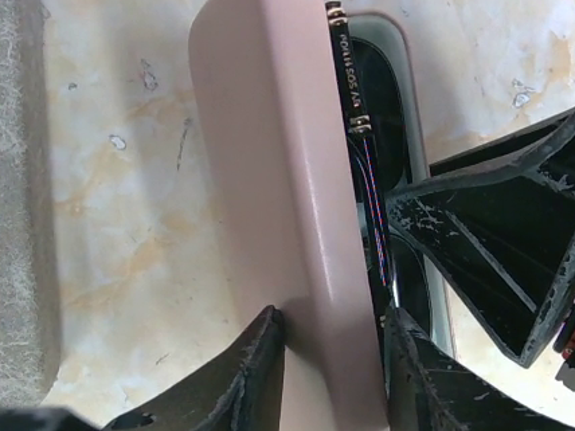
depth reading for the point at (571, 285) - 5.1 inches
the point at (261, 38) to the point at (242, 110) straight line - 0.9 inches
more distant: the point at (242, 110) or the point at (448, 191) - the point at (448, 191)
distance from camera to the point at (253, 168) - 5.6 inches
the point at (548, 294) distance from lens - 5.2 inches
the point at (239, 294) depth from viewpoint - 7.4 inches
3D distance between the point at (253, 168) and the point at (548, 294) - 3.4 inches
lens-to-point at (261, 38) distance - 4.8 inches
